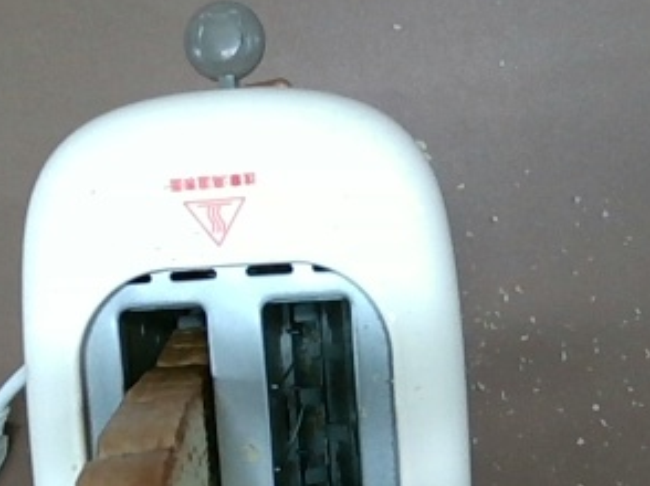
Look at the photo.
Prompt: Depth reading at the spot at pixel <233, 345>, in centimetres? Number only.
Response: 24.6

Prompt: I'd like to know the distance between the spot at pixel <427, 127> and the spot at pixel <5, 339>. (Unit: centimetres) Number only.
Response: 22.4

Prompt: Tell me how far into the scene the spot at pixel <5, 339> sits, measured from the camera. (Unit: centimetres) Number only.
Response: 40.8

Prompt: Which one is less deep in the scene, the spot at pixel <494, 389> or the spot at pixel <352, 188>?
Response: spot at pixel <352, 188>

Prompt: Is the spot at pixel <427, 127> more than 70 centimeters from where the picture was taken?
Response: No

